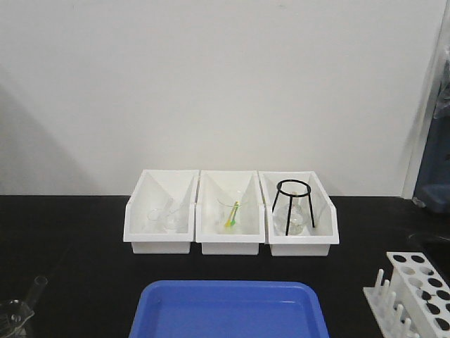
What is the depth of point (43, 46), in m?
0.89
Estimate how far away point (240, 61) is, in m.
0.91
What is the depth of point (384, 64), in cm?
91.8
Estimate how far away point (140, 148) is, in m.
1.00
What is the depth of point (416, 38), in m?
0.88
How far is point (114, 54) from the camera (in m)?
0.91
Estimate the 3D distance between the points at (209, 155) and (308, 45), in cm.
40.3
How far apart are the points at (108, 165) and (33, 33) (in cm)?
39.2
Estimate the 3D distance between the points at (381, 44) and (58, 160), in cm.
96.2
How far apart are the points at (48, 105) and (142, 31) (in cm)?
33.7
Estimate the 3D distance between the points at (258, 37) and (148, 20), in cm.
28.2
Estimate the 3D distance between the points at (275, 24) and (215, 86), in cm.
21.9
